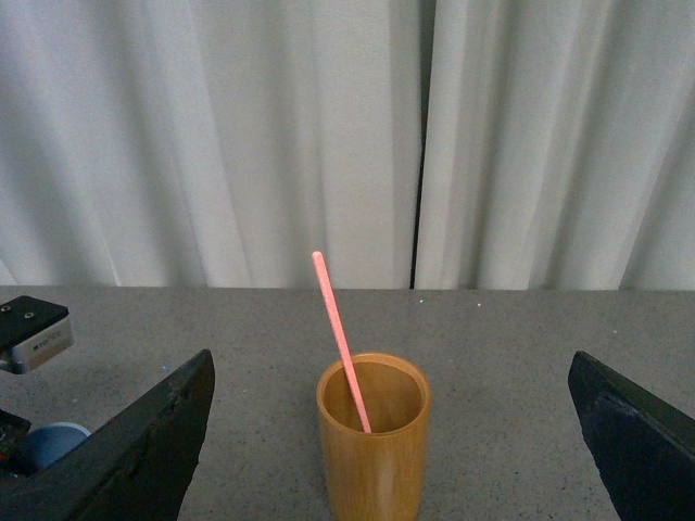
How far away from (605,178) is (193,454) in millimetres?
638

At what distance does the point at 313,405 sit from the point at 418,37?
0.43 metres

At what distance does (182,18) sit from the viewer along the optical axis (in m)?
0.47

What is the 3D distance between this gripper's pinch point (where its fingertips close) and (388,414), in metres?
0.27

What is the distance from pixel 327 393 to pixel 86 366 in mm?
369

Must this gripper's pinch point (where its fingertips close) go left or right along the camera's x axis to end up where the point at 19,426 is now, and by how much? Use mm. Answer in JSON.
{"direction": "left", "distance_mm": 232}

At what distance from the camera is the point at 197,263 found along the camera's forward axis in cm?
70.1

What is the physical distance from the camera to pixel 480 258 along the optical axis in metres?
0.67

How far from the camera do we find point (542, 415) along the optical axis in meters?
0.44

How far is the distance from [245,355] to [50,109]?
0.41 metres

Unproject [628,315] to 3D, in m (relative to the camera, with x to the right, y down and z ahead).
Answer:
(0.383, 0.068, 0.587)

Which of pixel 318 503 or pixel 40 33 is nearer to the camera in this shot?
pixel 318 503

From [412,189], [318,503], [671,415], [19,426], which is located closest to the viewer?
[671,415]

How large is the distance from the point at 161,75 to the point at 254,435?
1.428ft

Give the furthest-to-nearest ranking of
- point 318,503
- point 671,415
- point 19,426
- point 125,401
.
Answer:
point 125,401 → point 318,503 → point 19,426 → point 671,415

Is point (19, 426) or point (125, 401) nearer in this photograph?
point (19, 426)

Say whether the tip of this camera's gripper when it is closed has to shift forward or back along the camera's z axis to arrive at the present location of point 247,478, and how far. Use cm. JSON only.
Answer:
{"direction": "forward", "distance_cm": 28.7}

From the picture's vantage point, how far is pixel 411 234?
62.8cm

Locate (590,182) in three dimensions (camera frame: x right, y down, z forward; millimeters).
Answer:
(335, -115, 595)

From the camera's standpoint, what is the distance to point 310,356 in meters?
0.53

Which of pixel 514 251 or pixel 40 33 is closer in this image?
pixel 40 33

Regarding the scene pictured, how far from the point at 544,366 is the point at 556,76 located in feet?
1.10

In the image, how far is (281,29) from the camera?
503 millimetres

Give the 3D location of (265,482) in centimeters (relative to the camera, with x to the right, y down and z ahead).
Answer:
(-7.4, 19.3, 38.4)

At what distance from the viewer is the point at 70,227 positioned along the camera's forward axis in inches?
27.05

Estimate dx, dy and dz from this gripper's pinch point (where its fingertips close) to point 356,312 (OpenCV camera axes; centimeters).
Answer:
(0.3, 4.2, 50.3)

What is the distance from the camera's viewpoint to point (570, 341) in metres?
0.54
